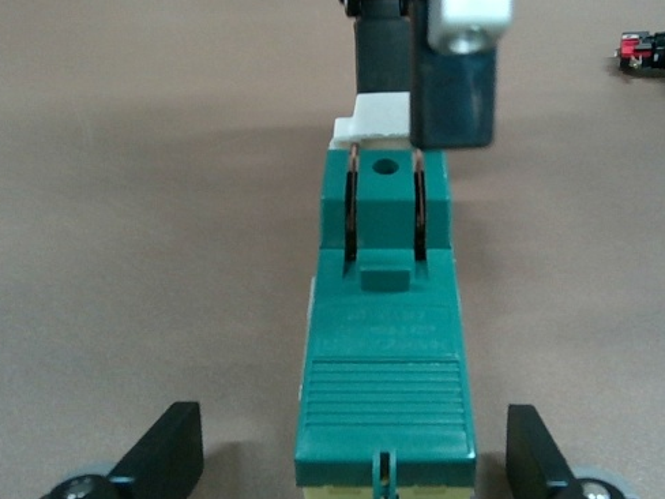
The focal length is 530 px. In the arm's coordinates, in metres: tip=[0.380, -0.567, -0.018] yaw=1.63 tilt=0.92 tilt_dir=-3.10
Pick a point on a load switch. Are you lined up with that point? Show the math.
Load switch: pixel (383, 352)
Spot straight below the gripper: (354, 434)
Offset right in the image ~ 0.010 m
Offset up in the image ~ 0.001 m
Image right, in the arm's axes = (cos(yaw), sin(yaw)) = (cos(1.63), sin(1.63)) = (-0.059, 0.998)
Image up, in the arm's axes = (-sin(yaw), cos(yaw)) = (-0.998, -0.059)
Move = offset right * image right + offset up * image up = 0.010 * (-0.059, 0.998) + 0.001 * (-0.998, -0.059) = (-0.002, 0.010) m
New position = tip + move = (0.380, -0.567) + (-0.002, 0.010) = (0.378, -0.557) m
Distance to move = sqrt((-0.002)**2 + 0.010**2) = 0.010 m
Lined up (within 0.02 m)? 0.010 < 0.02, so yes
